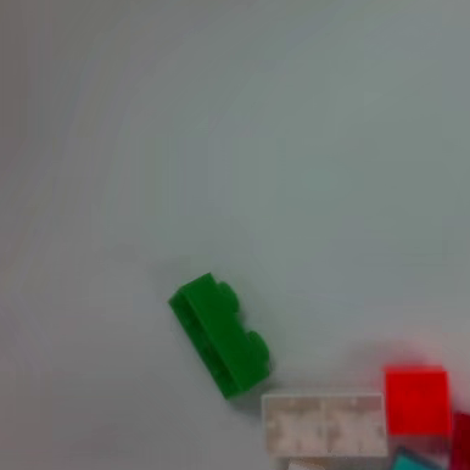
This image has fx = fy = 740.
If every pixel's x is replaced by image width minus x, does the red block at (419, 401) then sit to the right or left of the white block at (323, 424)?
left
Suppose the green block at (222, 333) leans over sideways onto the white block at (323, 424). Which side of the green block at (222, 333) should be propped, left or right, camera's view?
right
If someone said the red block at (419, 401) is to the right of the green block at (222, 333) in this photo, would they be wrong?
no
